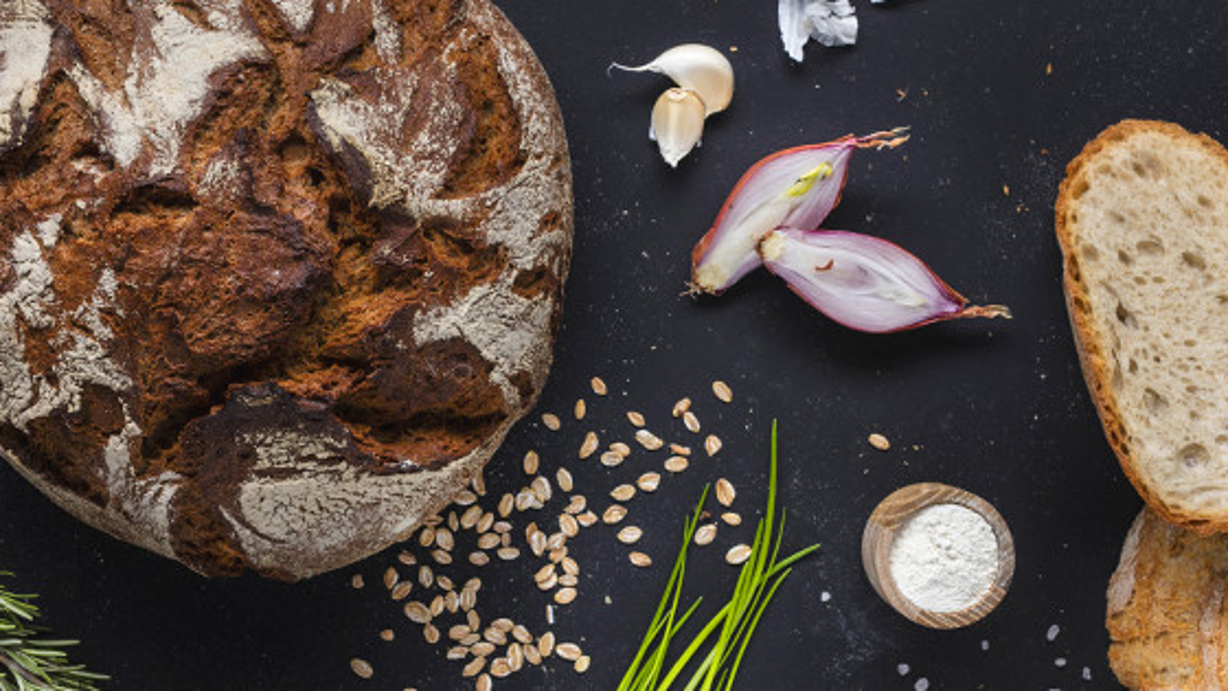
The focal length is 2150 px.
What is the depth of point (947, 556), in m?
0.79
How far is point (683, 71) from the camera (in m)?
0.80
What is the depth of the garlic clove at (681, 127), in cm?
79.8
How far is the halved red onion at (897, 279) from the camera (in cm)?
79.9
